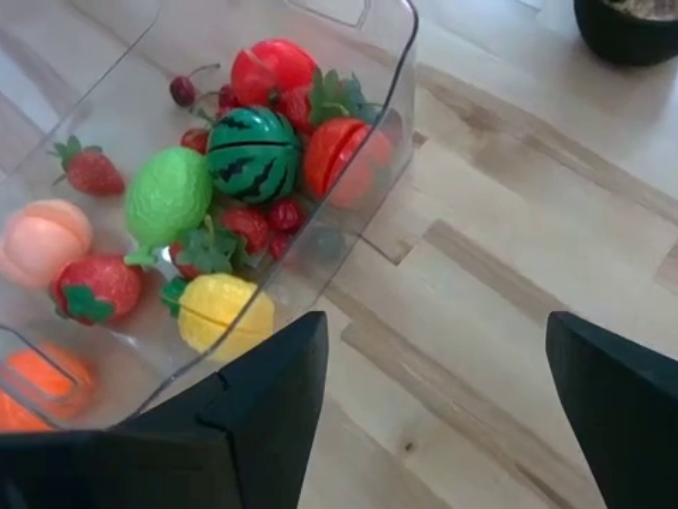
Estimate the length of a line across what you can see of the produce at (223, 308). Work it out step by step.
Real span: about 4.9 cm
Edges: (179, 331), (257, 292)
Span in pixels = sqrt((257 - 179)^2 + (331 - 292)^2) = 87 px
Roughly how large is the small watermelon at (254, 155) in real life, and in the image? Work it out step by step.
Real span: about 5.8 cm
Edges: (206, 155), (301, 155)
Span in pixels = 301 - 206 = 95 px
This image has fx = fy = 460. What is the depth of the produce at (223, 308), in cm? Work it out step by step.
Depth = focal length * real span / span in pixels = 460 * 4.9 / 87 = 25.9 cm
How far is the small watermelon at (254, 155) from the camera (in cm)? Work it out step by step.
Depth = focal length * real span / span in pixels = 460 * 5.8 / 95 = 28.1 cm
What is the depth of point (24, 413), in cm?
25.6
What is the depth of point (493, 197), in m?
0.308
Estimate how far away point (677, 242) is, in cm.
28.3
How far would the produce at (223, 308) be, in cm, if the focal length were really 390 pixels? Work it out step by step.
Depth = focal length * real span / span in pixels = 390 * 4.9 / 87 = 22.0 cm
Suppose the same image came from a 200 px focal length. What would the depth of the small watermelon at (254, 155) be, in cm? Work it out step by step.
Depth = focal length * real span / span in pixels = 200 * 5.8 / 95 = 12.2 cm
